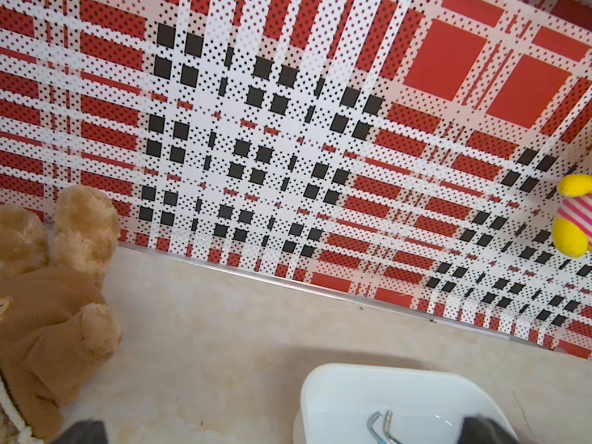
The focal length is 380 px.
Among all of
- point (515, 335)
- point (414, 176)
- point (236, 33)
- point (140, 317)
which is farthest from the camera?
point (515, 335)

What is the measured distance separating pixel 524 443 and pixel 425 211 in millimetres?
312

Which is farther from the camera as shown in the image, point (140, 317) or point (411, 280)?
point (411, 280)

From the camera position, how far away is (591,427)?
22.90 inches

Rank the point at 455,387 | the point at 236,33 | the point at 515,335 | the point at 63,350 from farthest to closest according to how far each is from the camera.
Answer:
the point at 515,335, the point at 455,387, the point at 236,33, the point at 63,350

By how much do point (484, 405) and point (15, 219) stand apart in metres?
0.570

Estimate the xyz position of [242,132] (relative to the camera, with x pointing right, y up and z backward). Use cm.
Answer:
(-7.0, 10.9, -49.1)

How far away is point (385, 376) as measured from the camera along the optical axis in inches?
17.76

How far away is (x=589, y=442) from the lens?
1.820ft

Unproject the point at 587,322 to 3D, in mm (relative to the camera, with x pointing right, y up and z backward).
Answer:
(523, -169, -712)

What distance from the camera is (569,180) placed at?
494 millimetres

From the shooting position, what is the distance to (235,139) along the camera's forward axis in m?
0.496

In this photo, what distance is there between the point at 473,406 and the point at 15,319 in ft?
1.648

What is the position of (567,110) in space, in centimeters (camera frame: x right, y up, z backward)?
(33.8, 13.1, -49.3)

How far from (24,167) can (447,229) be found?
2.021 ft

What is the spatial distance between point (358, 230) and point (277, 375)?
24.2 cm

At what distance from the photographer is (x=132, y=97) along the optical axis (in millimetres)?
455

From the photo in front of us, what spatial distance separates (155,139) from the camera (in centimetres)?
48.9

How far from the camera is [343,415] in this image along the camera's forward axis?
45.1cm

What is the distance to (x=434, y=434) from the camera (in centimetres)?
47.4

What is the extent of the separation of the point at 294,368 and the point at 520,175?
1.306 ft

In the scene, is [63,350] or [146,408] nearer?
[63,350]

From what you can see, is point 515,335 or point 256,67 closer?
point 256,67
